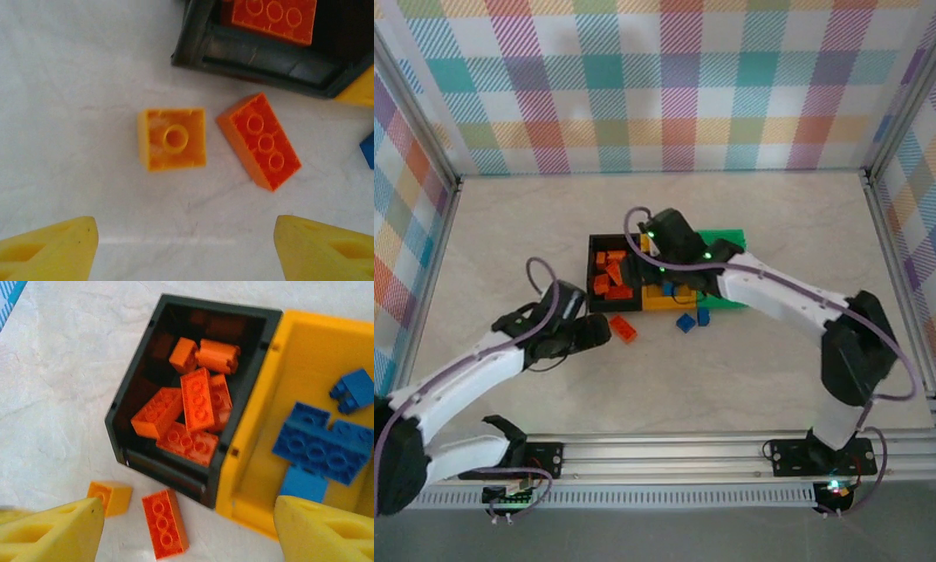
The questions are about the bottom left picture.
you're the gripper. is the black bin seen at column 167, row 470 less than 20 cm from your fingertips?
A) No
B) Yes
B) Yes
